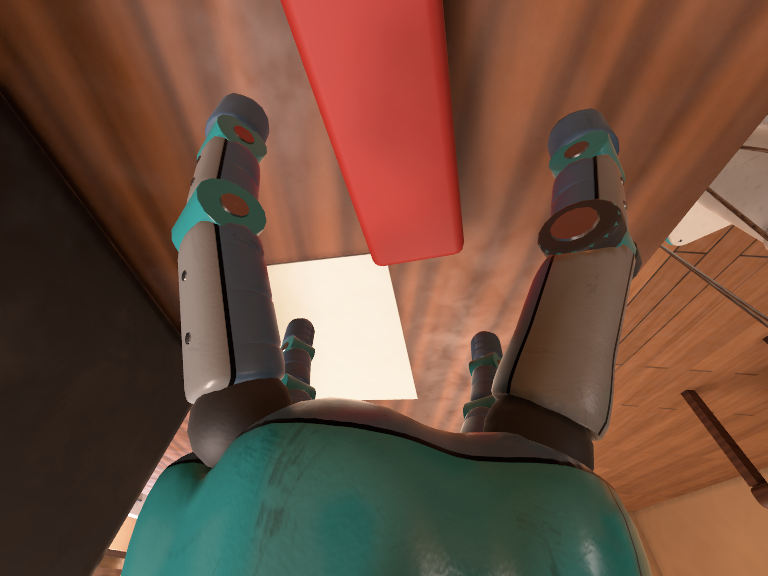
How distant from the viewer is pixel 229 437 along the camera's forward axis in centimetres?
4.1

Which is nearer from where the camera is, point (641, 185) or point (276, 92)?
point (276, 92)

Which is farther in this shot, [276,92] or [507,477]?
[276,92]

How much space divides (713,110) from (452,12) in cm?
17.0

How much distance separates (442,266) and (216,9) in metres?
0.229

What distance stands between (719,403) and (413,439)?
110.98 inches

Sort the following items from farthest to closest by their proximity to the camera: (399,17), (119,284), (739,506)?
(739,506), (119,284), (399,17)

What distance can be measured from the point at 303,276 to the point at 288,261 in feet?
0.068

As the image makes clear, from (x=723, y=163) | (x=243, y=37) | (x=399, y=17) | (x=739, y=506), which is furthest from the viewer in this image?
(x=739, y=506)

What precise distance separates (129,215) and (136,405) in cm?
19.3

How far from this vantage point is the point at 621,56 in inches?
6.25

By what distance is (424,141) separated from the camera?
0.507 ft

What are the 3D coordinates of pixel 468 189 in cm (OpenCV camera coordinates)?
(6.5, -7.5, 21.6)

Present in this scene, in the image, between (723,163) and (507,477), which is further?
(723,163)

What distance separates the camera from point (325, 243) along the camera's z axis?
10.19 inches

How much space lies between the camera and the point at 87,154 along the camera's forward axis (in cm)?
21.9

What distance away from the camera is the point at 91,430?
0.250 metres

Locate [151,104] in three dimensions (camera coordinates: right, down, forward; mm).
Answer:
(-159, -125, 193)

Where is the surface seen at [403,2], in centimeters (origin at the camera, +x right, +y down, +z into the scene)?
(0.8, -12.1, 11.9)

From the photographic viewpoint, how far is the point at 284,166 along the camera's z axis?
0.703 feet

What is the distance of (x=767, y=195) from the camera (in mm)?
494

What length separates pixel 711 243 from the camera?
3.440ft

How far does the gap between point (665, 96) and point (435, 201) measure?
0.491 feet
